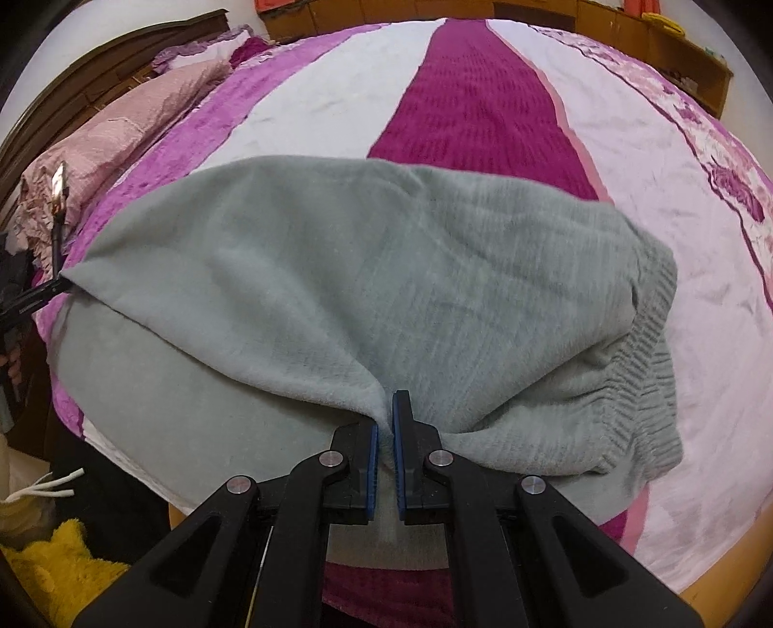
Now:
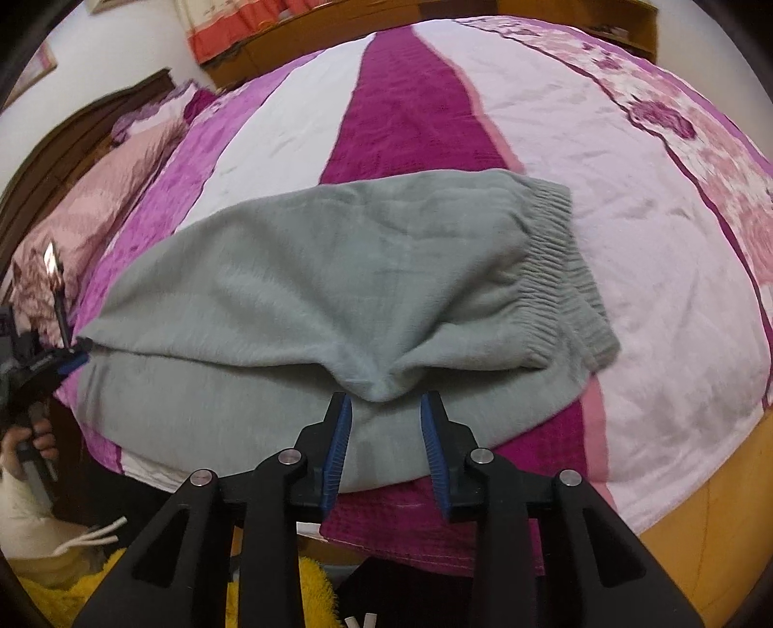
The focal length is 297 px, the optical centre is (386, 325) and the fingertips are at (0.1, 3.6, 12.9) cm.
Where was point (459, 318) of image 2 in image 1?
[532, 399]
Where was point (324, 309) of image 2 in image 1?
[350, 331]
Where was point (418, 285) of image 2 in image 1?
[489, 338]
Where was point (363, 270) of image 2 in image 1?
[415, 294]
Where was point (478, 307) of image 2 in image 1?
[559, 392]
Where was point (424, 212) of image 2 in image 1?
[512, 234]
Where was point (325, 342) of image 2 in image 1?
[356, 384]
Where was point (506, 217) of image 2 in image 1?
[618, 276]
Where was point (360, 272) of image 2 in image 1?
[412, 295]
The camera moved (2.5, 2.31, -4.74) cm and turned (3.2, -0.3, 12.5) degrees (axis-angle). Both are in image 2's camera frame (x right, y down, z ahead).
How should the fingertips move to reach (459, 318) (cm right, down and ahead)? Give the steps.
In image 1: (532, 399)
Lens distortion: too large to triangulate
Estimated depth ≈ 14.5 cm
Right of the camera = (x − centre x) × depth / focal length = (459 − 386) × 14.5 / 297 = 3.6 cm
Down from the camera = (y − centre y) × depth / focal length = (318 − 325) × 14.5 / 297 = -0.3 cm
From the fingertips = (right, down, depth) − fingertips = (3.6, -0.3, 14.5) − (0.1, 3.6, 12.9) = (3.5, -3.9, 1.6) cm
Would closing now pinch that exact spot? no
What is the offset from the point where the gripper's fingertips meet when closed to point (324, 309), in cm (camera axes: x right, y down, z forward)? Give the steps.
In image 1: (350, 331)
Lens distortion: small
Corrected for the turn = (350, 331) rotated by (-3.2, 0.3, -12.5) degrees = (355, 355)
Disparity in y = 355 − 309 = 46 px
Pixels from centre = 355 − 325 = 30 px
Depth = (focal length × move down − pixels from centre × move ahead) / disparity = (297 × 2.31 − 30 × (-4.74)) / 46 = (686.07 − (-142.2)) / 46 = 828.27 / 46 = 18.0 cm
Right of the camera = (x − centre x) × depth / focal length = (324 − 386) × 18.0 / 297 = -3.8 cm
Down from the camera = (y − centre y) × depth / focal length = (309 − 325) × 18.0 / 297 = -1.0 cm
From the fingertips = (right, down, depth) − fingertips = (-3.8, -1.0, 18.0) − (0.1, 3.6, 12.9) = (-3.9, -4.6, 5.1) cm
Would closing now pinch that exact spot? no
